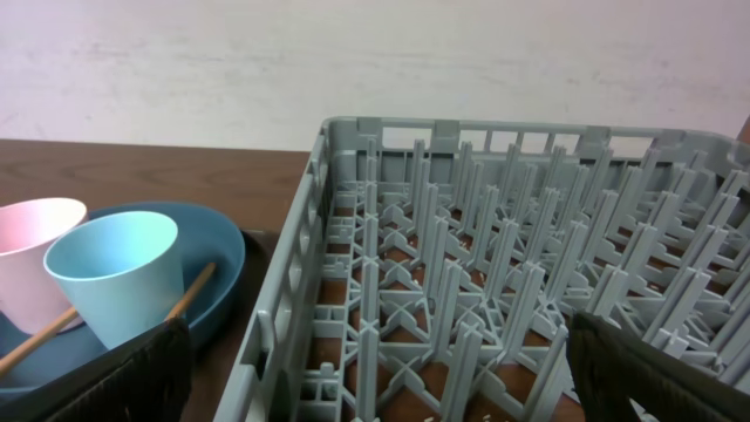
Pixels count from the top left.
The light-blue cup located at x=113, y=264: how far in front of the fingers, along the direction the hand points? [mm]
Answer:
Approximately 166mm.
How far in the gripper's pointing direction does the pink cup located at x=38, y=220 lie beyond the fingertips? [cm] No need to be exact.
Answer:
Approximately 19cm.
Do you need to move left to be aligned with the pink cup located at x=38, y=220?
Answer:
Yes.
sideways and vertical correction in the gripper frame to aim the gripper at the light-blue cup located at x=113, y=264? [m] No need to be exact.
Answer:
0.19m to the left / 0.08m down.
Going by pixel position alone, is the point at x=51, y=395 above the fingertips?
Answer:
No.
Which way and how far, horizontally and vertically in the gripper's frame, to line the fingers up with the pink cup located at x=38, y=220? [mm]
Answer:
261mm to the left / 59mm down.
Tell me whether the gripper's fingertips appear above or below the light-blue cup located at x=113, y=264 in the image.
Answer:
Below.
